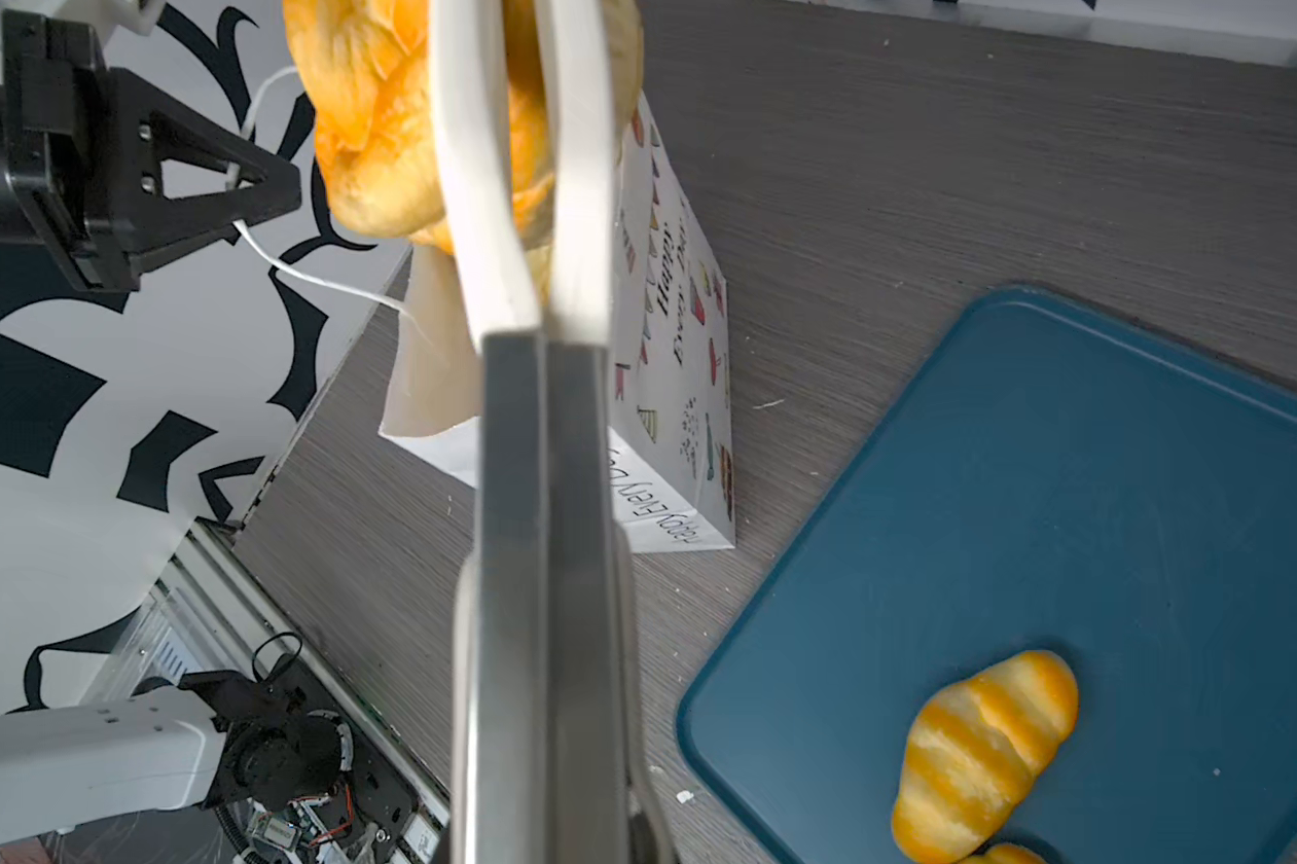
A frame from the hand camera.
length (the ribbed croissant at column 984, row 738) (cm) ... 13.1
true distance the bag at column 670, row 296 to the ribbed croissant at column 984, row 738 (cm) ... 28.3
